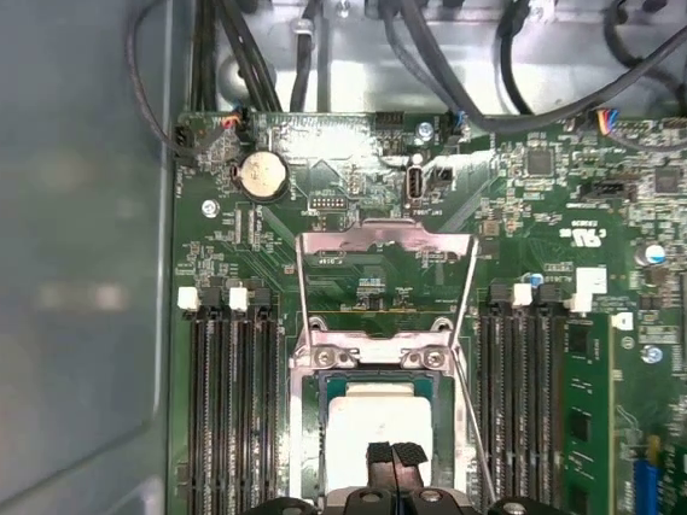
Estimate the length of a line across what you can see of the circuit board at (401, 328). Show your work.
Physical span ≈ 22.4 cm
Edge pixels: (172, 328), (681, 328)
Span in the image = 681 - 172 = 509 px
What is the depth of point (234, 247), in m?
0.210
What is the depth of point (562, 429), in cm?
20.1
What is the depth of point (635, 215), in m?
0.214
